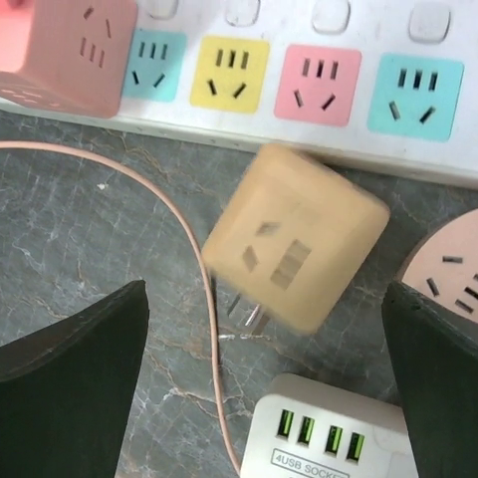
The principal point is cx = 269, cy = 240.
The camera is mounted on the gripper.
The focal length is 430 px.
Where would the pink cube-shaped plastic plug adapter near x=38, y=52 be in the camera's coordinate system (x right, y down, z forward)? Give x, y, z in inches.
(-3.4, -2.8, 6.3)
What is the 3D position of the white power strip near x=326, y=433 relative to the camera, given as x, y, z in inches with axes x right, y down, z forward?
(1.0, 3.3, 7.2)
